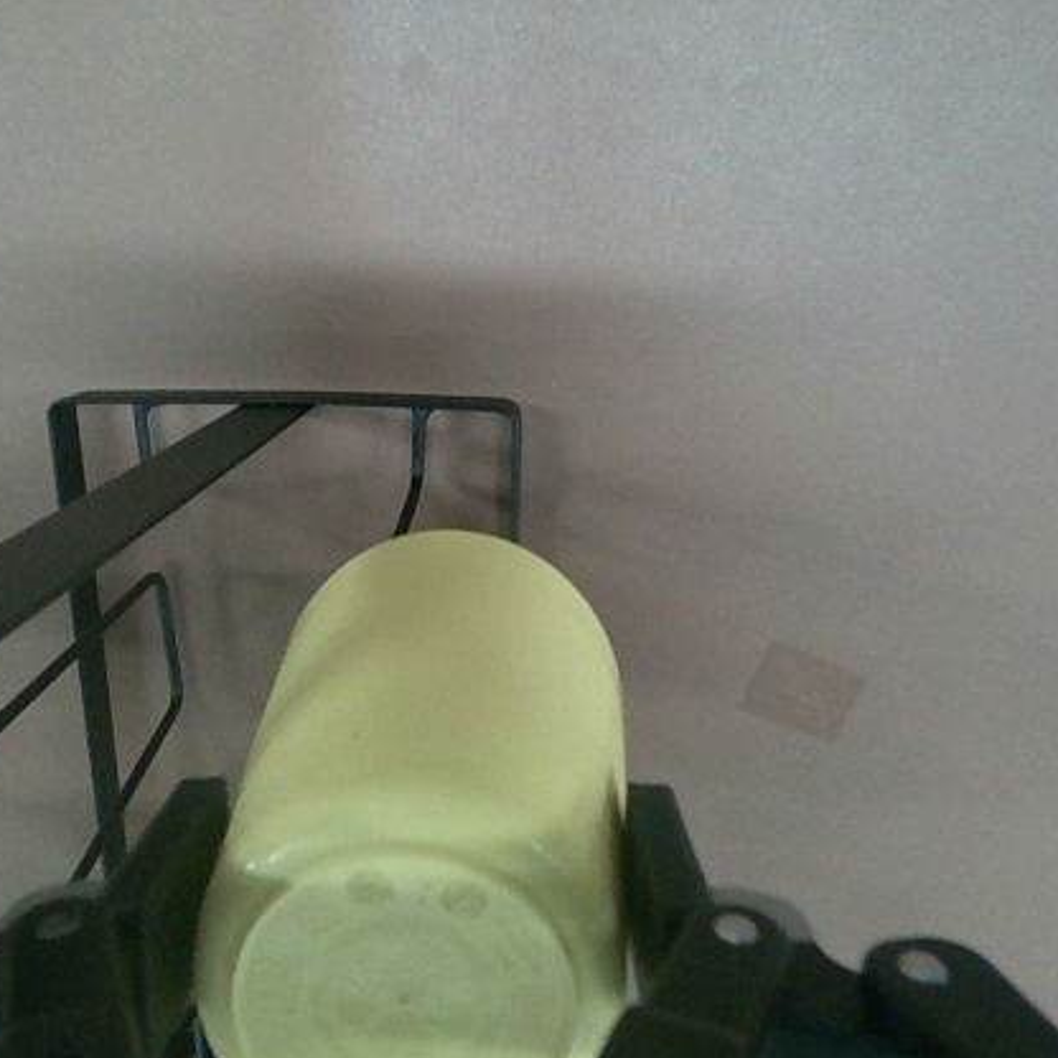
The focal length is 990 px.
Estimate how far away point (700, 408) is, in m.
0.266
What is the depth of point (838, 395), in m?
0.261
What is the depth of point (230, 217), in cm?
26.4
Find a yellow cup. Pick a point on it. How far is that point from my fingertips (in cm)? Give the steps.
Where the fingertips would meet: pixel (432, 830), depth ≈ 16.4 cm
Yellow cup: pixel (415, 901), depth ≈ 12.2 cm
Forward = object depth - fingertip depth = 12.2 - 16.4 = -4.2 cm
Right of the fingertips ≈ 0.1 cm
Down from the fingertips ≈ -0.6 cm
Distance = sqrt(forward^2 + right^2 + down^2) = sqrt((-4.2)^2 + 0.1^2 + (-0.6)^2) = 4.2 cm
